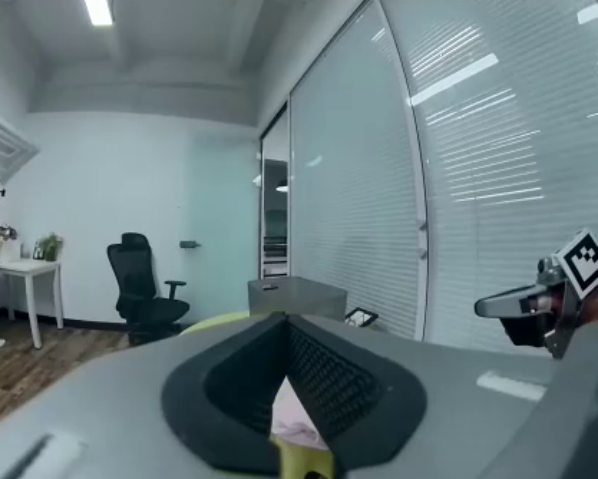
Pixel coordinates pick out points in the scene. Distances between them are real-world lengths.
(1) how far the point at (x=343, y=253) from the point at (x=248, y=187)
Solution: 5.7 feet
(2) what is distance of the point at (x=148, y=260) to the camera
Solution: 6.4 feet
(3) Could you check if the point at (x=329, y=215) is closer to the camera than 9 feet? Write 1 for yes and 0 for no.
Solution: 1
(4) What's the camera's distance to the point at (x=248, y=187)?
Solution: 8.1 feet
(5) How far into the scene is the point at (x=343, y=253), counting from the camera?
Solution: 3.7 feet
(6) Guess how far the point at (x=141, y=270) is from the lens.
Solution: 6.1 feet
